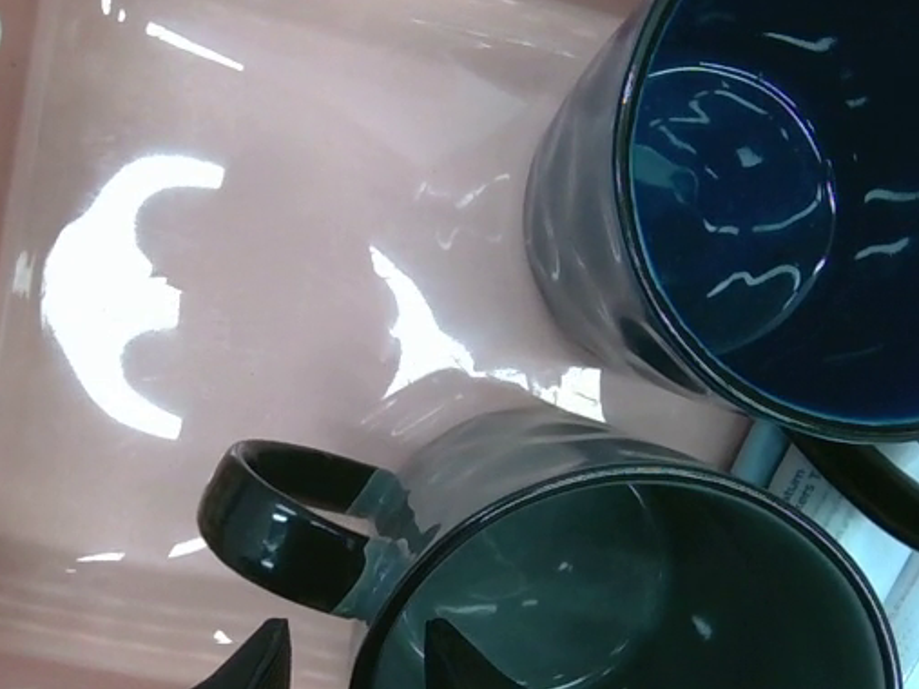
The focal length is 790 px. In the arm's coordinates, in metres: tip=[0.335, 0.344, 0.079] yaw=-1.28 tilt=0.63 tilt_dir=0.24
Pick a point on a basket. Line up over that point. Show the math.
Basket: pixel (214, 269)
Where the gripper would land: (358, 628)
Offset right in the image ≈ -0.034 m
Offset up in the image ≈ 0.072 m
Image right, in the arm's axes = (cos(yaw), sin(yaw)) = (cos(-1.28), sin(-1.28)) = (0.287, -0.958)
Image up, in the arm's axes = (-sin(yaw), cos(yaw)) = (0.958, 0.287)
Move = offset right · image right + offset up · image up = -0.034 · (0.287, -0.958) + 0.072 · (0.958, 0.287) = (0.059, 0.053) m
Goal = tip + move = (0.335, 0.344) + (0.059, 0.053) = (0.394, 0.397) m
Distance to move = √(0.059² + 0.053²) = 0.079 m
Already lined up (within 0.02 m)? 0.079 ≥ 0.02, so no
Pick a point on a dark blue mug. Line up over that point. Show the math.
Dark blue mug: pixel (829, 174)
Where the gripper would land: (358, 628)
Offset right in the image ≈ 0.115 m
Offset up in the image ≈ 0.094 m
Image right, in the arm's axes = (cos(yaw), sin(yaw)) = (cos(-1.28), sin(-1.28)) = (0.287, -0.958)
Image up, in the arm's axes = (-sin(yaw), cos(yaw)) = (0.958, 0.287)
Move = offset right · image right + offset up · image up = 0.115 · (0.287, -0.958) + 0.094 · (0.958, 0.287) = (0.123, -0.083) m
Goal = tip + move = (0.335, 0.344) + (0.123, -0.083) = (0.458, 0.261) m
Distance to move = √(0.123² + (-0.083)²) = 0.148 m
Already lined up (within 0.02 m)? 0.148 ≥ 0.02, so no
